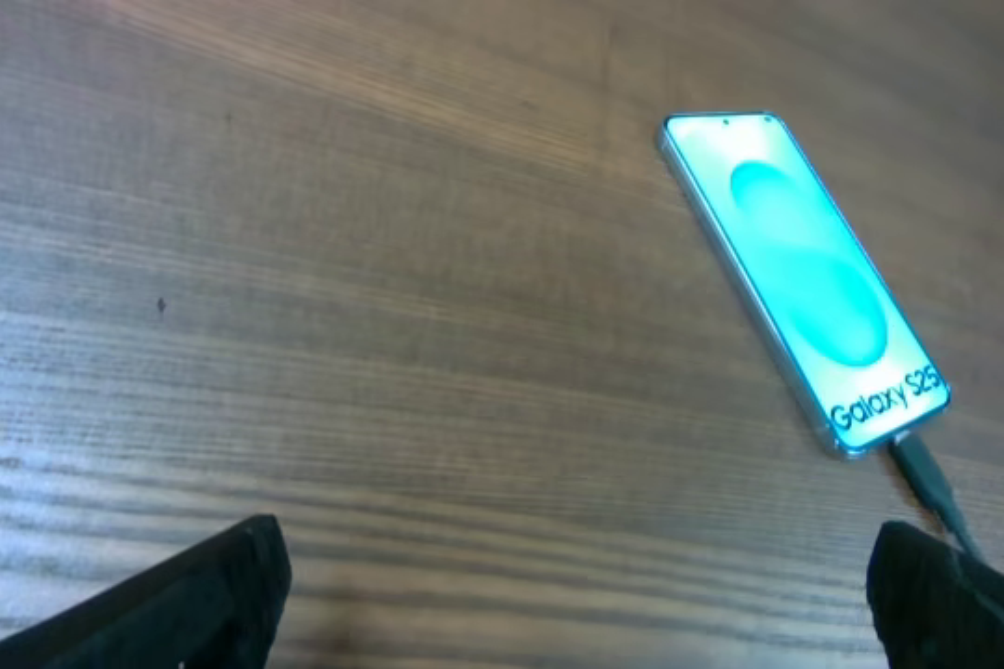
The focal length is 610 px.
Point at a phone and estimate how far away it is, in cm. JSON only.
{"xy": [845, 346], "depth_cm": 22.0}
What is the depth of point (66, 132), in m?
0.149
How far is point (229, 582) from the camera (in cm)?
7.9
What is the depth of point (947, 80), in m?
0.399
